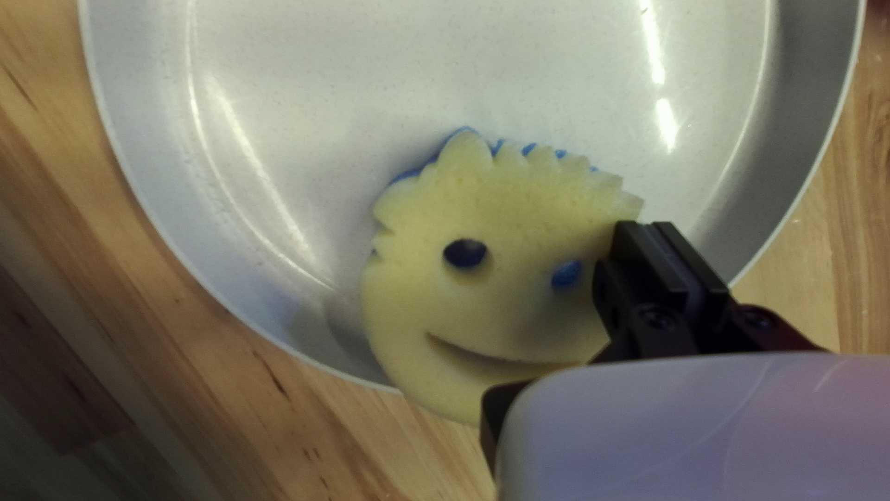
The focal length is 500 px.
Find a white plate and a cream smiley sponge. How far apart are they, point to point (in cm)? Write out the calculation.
White plate: at (276, 101), depth ≈ 17.1 cm
Cream smiley sponge: at (492, 239), depth ≈ 15.7 cm
Gap in the image plane ≈ 8.8 cm
Depth gap = 17.1 − 15.7 = 1.4 cm
Total distance = √(gap in the image plane² + depth gap²) = √(8.8² + 1.4²) = 8.9 cm
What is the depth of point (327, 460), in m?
0.232
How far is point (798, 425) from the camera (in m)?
0.069
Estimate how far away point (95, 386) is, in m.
0.201
